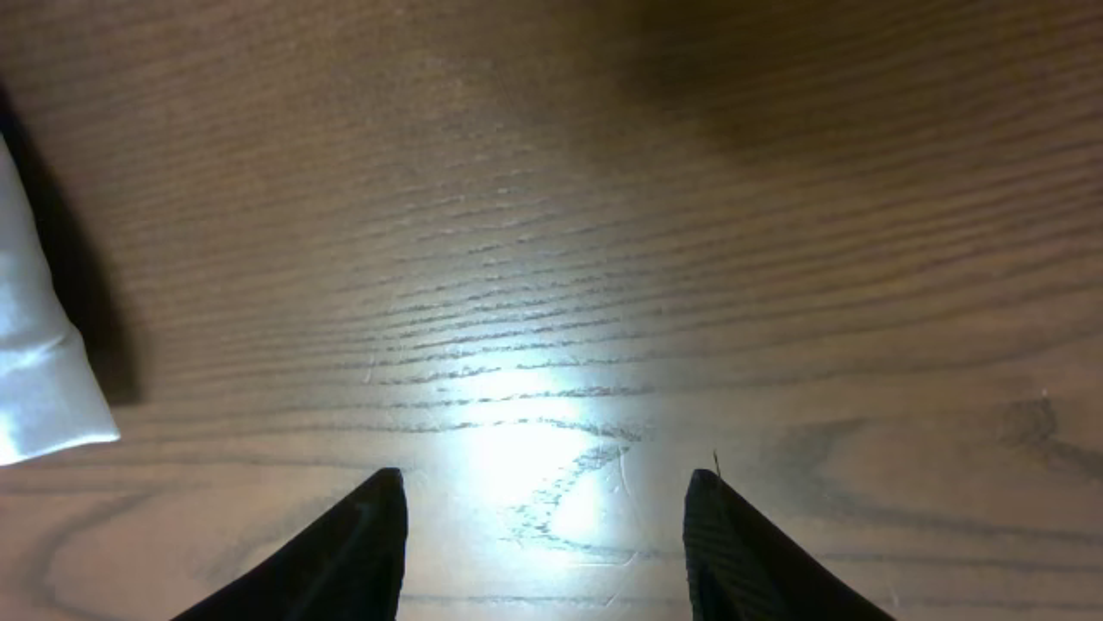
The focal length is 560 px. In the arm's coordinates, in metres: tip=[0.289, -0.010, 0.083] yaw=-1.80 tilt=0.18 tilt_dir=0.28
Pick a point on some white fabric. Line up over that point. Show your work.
White fabric: pixel (56, 414)
Spot straight below the gripper: (573, 337)
Offset right in the image ≈ -0.176 m
Offset up in the image ≈ -0.028 m
Image right, in the arm's axes = (cos(yaw), sin(yaw)) = (cos(-1.80), sin(-1.80)) = (-0.227, -0.974)
Image up, in the arm's axes = (-sin(yaw), cos(yaw)) = (0.974, -0.227)
Move = offset right × image right + offset up × image up = -0.176 × (-0.227, -0.974) + (-0.028) × (0.974, -0.227) = (0.013, 0.178) m
Target = tip + move = (0.289, -0.010) + (0.013, 0.178) = (0.302, 0.168) m
Length of the move = √(0.013² + 0.178²) = 0.178 m
Lined up before moving (within 0.02 m)? 0.178 ≥ 0.02, so no
